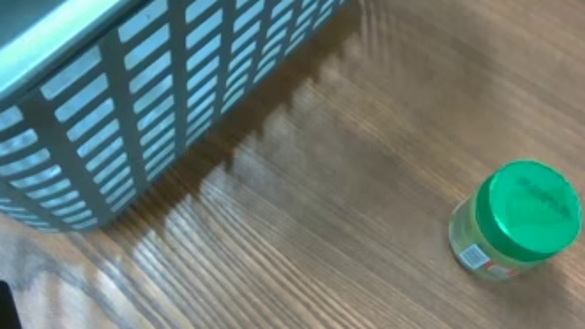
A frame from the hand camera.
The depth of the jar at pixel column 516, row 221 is 374 mm.
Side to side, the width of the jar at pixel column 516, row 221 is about 63 mm.
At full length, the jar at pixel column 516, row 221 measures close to 98 mm.
